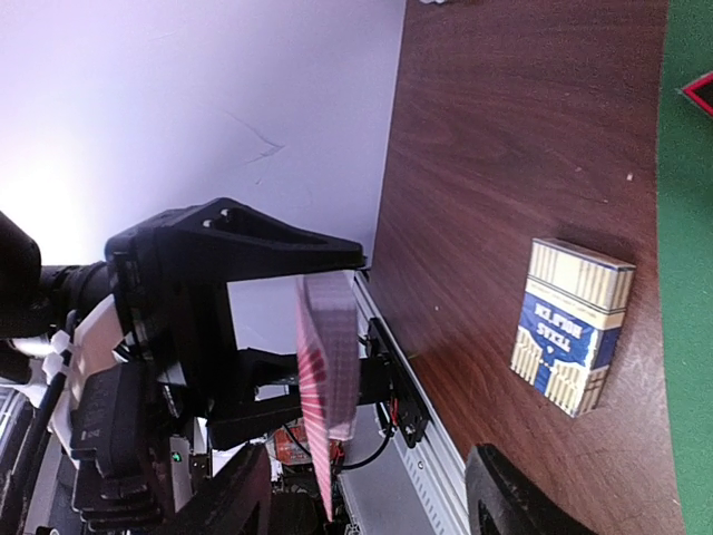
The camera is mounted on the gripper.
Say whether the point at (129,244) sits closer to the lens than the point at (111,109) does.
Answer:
yep
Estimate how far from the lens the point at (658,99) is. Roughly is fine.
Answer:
14cm
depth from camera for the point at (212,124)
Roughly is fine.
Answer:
48cm
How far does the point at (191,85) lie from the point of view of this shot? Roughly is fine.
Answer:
44cm
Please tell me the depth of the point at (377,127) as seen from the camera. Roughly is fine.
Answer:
52cm
